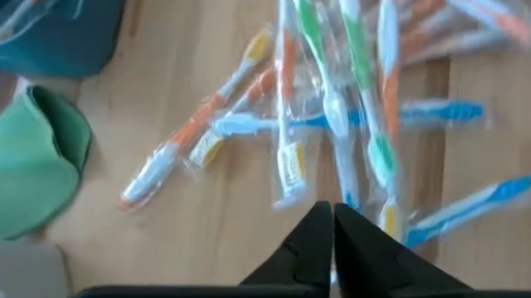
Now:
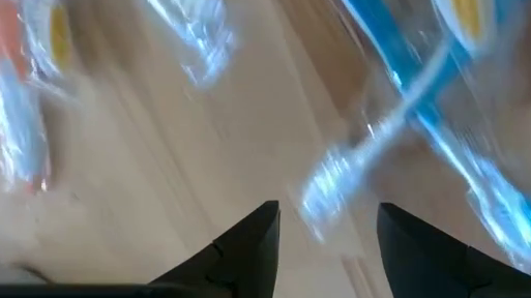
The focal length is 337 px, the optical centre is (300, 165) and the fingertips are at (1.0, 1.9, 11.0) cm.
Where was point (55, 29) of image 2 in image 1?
[213, 148]
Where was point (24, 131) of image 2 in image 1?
[153, 176]
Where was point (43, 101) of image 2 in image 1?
[178, 168]
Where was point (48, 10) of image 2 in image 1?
[216, 140]
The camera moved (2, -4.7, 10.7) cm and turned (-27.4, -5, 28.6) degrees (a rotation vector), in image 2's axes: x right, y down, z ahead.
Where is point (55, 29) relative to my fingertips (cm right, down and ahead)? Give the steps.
In image 1: (213, 148)
Lens distortion: small
Corrected for the turn = (213, 148) rotated by (27.4, 5, -28.6) degrees = (195, 23)
Parallax in x = 195 − 55 = 140 px
Pixels from centre = 195 − 300 = -105 px
Depth = (focal length × move right − pixels from centre × move ahead) ÷ parallax = (337 × 2 − (-105) × 10.7) ÷ 140 = (674 − (-1123.5)) ÷ 140 = 1797.5 ÷ 140 = 12.8 cm
Right of the camera = (x − centre x) × depth ÷ focal length = (55 − 300) × 12.8 ÷ 337 = -9.3 cm
Down from the camera = (y − centre y) × depth ÷ focal length = (29 − 165) × 12.8 ÷ 337 = -5.2 cm
From the fingertips = (right, down, depth) − fingertips = (-9.3, -5.2, 12.8) − (1.0, 1.9, 11.0) = (-10.3, -7.1, 1.8) cm
Would closing now pinch that exact spot? no
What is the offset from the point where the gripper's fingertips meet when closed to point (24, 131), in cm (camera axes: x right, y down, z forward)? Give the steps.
In image 1: (153, 176)
Lens distortion: small
Corrected for the turn = (153, 176) rotated by (27.4, 5, -28.6) degrees = (163, 81)
Parallax in x = 163 − 24 = 139 px
Pixels from centre = 163 − 300 = -137 px
Depth = (focal length × move right − pixels from centre × move ahead) ÷ parallax = (337 × 2 − (-137) × 10.7) ÷ 139 = (674 − (-1465.9)) ÷ 139 = 2139.9 ÷ 139 = 15.4 cm
Right of the camera ≈ -12.8 cm
Down from the camera ≈ -1.6 cm
From the fingertips = (right, down, depth) − fingertips = (-12.8, -1.6, 15.4) − (1.0, 1.9, 11.0) = (-13.8, -3.5, 4.4) cm
Would closing now pinch that exact spot? no
